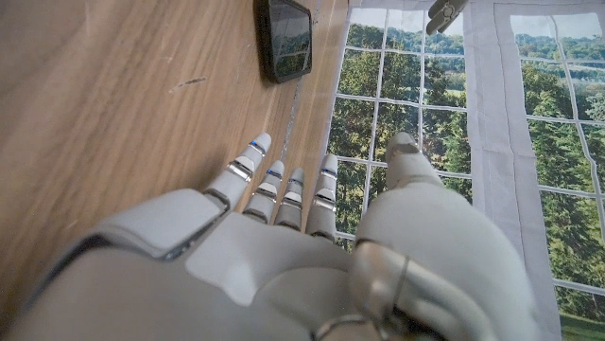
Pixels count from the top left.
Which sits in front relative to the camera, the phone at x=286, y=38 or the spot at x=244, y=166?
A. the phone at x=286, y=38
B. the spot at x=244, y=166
B. the spot at x=244, y=166

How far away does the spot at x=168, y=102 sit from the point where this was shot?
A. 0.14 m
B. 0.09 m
A. 0.14 m

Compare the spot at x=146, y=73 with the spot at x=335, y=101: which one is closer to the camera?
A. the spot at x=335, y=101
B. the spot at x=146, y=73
B. the spot at x=146, y=73

